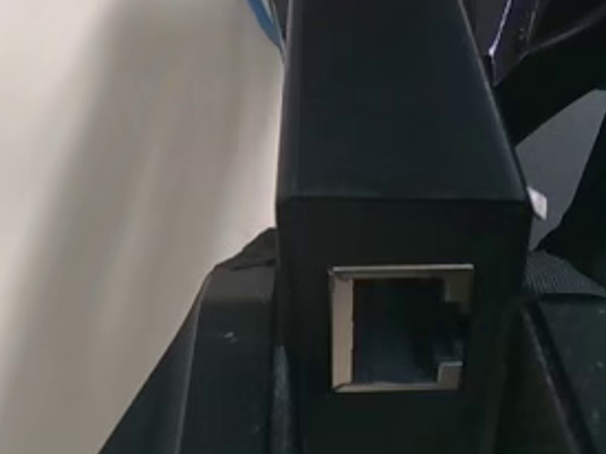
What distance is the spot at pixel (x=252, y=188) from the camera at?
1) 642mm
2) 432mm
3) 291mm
3)
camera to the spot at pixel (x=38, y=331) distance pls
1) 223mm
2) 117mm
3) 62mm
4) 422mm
1)
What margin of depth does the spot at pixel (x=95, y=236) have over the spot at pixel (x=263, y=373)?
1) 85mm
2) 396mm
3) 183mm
3)
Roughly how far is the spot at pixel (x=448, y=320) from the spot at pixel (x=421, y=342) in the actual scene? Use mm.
3mm
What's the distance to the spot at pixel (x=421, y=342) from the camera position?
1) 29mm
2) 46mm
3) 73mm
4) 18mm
3)
